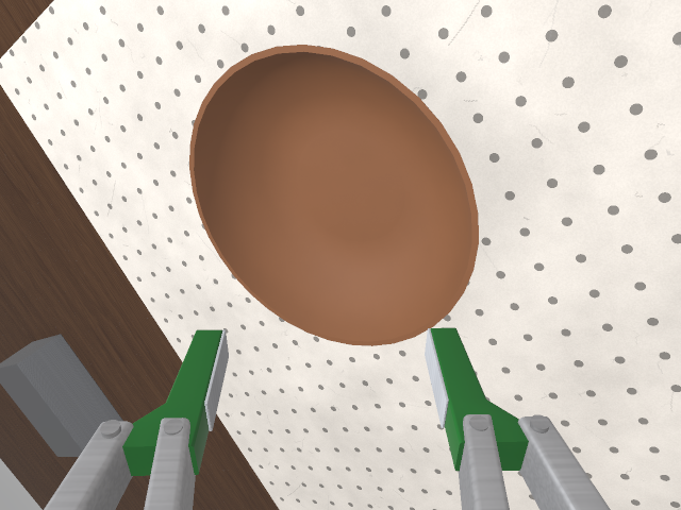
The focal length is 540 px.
(1) How far is the bowl at [334, 194] from where the picture was taken?
A. 0.205m B. 0.303m
Solution: B.
(2) State how much farther from the camera the spot at pixel [94, 251] is than the spot at pixel [425, 192].
A. 1.753m B. 3.256m C. 6.045m
Solution: A.
(3) So how far away from us is the spot at pixel [51, 277] in this picture?
A. 2.271m B. 4.388m
Solution: A.
